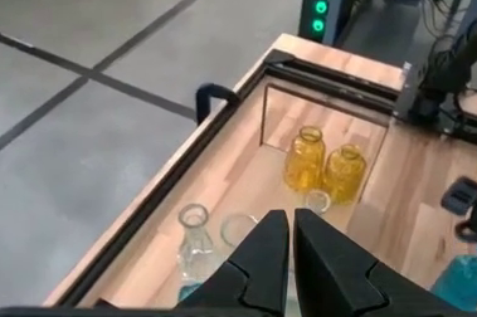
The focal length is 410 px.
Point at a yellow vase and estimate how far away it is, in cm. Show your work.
Location: (306, 154)
Endpoints: (287, 156), (323, 161)
Span in pixels = √((323 - 287)² + (161 - 156)²) = 36 px
Physical span ≈ 5.7 cm
Depth = focal length × physical span / span in pixels = 410 × 5.7 / 36 = 64.9 cm
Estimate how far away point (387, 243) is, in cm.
67.4
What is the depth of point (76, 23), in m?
2.692
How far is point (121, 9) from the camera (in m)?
2.851
